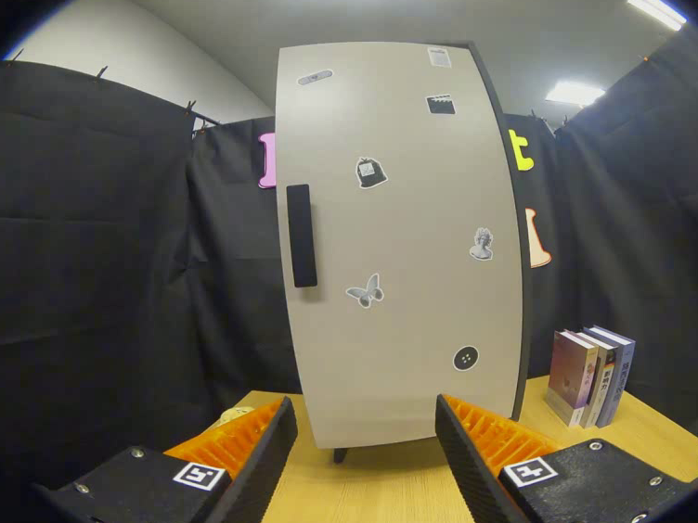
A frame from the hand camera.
how far away is point [549, 111] from the dark vertical handle @ [302, 235]
(A) 612.0 centimetres
(B) 254.7 centimetres
(C) 948.6 centimetres
(D) 394.8 centimetres
D
Say how far point [226, 177] is from the tall pale cabinet @ [398, 243].
(A) 114.5 centimetres
(B) 242.1 centimetres
(C) 54.1 centimetres
A
Which one is closer up, the tall pale cabinet @ [398, 243] or point [226, 177]?
(A) the tall pale cabinet @ [398, 243]
(B) point [226, 177]
A
Estimate the true distance between point [390, 402] and point [268, 170].
(A) 122.8 centimetres
(B) 396.2 centimetres
(C) 220.6 centimetres
(D) 711.5 centimetres
A
What is the Euclidean distance between point [550, 205] and point [289, 381]?
(A) 250.3 centimetres
(B) 140.9 centimetres
B
Estimate how far from the lens the dark vertical handle @ [302, 235] is.
(A) 15.0 centimetres
(B) 32.8 centimetres
B
